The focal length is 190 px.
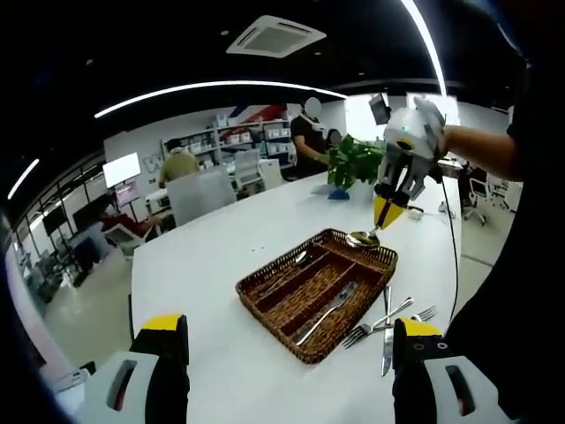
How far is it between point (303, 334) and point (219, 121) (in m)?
5.594

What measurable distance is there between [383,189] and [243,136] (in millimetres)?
5748

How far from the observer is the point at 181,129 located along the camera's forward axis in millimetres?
4093

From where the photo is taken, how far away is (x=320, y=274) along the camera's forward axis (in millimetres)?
487

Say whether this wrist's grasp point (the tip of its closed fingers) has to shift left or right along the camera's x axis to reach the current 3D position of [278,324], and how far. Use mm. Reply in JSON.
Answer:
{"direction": "left", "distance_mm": 28}

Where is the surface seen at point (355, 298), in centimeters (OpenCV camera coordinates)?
(14.4, 15.9, 39.6)

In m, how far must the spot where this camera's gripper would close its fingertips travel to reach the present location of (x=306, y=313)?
0.262

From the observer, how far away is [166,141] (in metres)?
3.970

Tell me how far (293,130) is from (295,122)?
8.0cm

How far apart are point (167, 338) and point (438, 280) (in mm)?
557

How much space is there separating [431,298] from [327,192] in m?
0.850

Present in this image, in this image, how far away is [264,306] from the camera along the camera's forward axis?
39.1 cm

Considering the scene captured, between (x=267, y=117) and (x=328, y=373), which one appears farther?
(x=267, y=117)

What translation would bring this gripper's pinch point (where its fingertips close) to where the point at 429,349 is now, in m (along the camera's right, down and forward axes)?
(0.072, 0.010, -0.064)

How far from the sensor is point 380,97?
4.913 ft

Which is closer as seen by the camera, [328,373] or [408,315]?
[328,373]

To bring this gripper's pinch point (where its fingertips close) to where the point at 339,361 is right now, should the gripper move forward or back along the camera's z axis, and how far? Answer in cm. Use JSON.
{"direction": "forward", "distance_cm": 14.4}

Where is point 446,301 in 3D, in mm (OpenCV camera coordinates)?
(370, 174, 312)

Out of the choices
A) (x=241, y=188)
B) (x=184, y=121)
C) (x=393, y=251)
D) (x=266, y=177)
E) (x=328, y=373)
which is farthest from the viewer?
(x=184, y=121)

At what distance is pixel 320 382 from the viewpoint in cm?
23.8

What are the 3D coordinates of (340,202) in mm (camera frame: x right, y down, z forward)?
(242, -138, 931)

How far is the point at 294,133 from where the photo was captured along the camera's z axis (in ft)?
5.033

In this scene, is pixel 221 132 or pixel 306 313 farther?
pixel 221 132

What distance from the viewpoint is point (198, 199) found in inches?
44.85

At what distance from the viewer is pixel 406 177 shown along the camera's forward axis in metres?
0.235

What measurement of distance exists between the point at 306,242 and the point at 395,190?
33.2 centimetres

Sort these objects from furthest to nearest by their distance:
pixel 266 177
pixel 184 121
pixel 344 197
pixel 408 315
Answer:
pixel 184 121 → pixel 266 177 → pixel 344 197 → pixel 408 315
